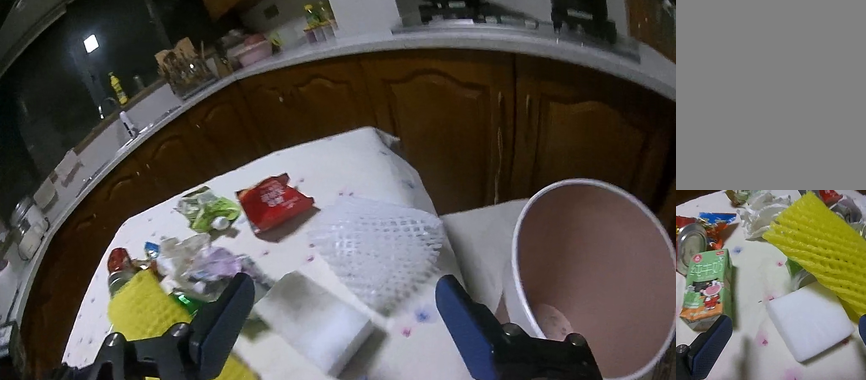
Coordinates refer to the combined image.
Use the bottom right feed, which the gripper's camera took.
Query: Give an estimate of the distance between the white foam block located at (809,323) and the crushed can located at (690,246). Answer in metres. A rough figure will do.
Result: 0.16 metres
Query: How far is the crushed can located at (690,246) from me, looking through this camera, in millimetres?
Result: 162 millimetres
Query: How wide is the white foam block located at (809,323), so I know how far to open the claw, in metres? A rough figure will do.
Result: 0.06 metres
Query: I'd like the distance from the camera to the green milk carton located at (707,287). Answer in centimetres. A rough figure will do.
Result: 14 centimetres
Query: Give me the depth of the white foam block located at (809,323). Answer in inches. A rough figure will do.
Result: 5 inches
